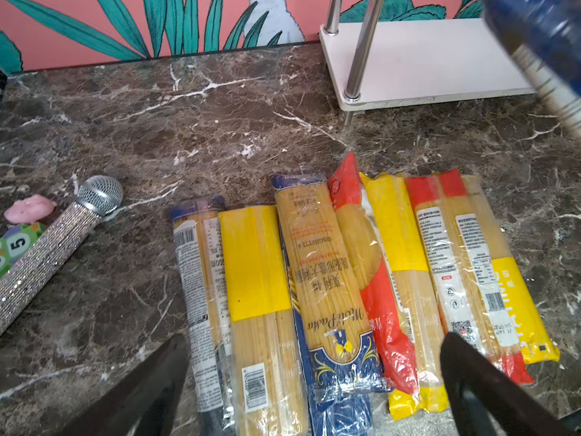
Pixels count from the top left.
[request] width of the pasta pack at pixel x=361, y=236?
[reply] 4.1 centimeters.
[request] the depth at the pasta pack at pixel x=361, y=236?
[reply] 35.1 centimeters.
